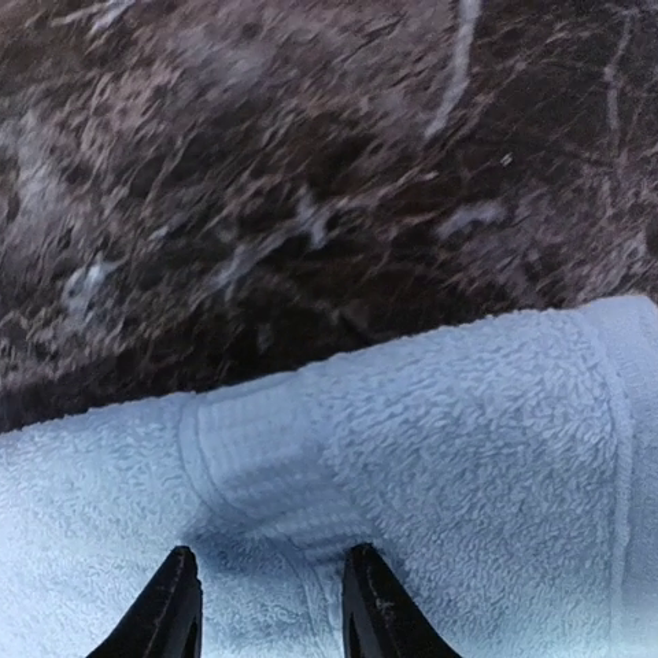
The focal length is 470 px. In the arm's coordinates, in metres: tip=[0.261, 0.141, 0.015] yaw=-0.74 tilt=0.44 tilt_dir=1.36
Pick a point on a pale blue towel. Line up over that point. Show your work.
Pale blue towel: pixel (517, 455)
Going straight down, the gripper lands at: (273, 565)
Gap right in the image ≈ 0.049 m
Gap up in the image ≈ 0.028 m
Image right, in the arm's axes = (cos(yaw), sin(yaw)) = (cos(-0.74), sin(-0.74)) = (0.738, -0.674)
Image up, in the arm's axes = (-sin(yaw), cos(yaw)) = (0.674, 0.738)
Move = gap right × image right + gap up × image up = 0.049 × (0.738, -0.674) + 0.028 × (0.674, 0.738) = (0.055, -0.012) m
Goal = tip + move = (0.261, 0.141) + (0.055, -0.012) = (0.316, 0.129) m
Length of the move = √(0.055² + (-0.012)²) = 0.056 m
Lined up to begin with (within 0.02 m)? 0.056 ≥ 0.02, so no
